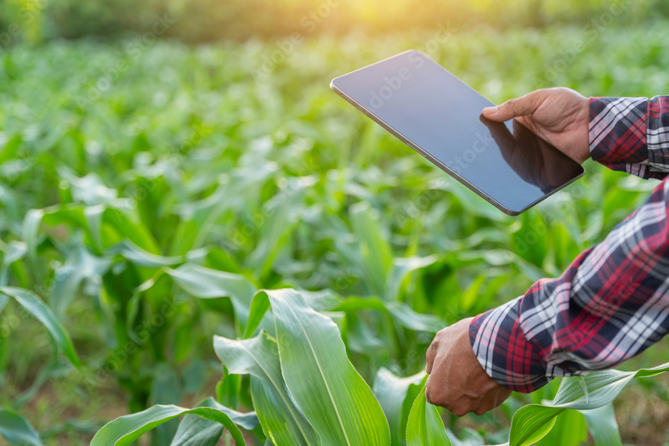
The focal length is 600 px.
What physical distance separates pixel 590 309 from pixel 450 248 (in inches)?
58.2

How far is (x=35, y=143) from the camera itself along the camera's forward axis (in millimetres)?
3428

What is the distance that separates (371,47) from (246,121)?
602cm

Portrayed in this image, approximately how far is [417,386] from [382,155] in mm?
2937

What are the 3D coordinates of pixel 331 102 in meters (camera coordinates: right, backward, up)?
(-0.03, -5.37, 1.09)

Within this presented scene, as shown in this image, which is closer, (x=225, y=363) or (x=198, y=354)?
(x=225, y=363)

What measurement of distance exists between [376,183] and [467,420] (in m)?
1.17

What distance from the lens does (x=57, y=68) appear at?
8.88 metres

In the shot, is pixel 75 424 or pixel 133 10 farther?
pixel 133 10

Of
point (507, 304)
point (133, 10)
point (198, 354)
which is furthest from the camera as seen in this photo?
point (133, 10)

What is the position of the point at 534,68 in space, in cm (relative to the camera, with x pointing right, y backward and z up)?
(269, -795, 208)

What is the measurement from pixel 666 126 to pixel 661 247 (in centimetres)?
49

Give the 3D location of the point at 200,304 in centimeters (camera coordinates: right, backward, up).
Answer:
(-43, -192, -26)

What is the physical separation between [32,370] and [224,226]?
1151 millimetres

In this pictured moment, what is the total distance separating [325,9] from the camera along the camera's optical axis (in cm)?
1938

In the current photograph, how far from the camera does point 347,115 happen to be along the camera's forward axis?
18.2 feet

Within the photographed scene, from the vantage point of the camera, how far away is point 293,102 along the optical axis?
28.3 feet

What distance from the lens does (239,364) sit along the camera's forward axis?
128 cm

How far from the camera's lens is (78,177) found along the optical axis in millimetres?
3272

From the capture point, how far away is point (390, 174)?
3531 mm

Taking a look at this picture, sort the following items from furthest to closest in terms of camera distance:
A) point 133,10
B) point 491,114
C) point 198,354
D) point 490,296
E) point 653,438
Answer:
point 133,10 → point 198,354 → point 653,438 → point 490,296 → point 491,114

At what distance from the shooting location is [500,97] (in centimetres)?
447

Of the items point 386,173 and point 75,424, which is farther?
point 386,173
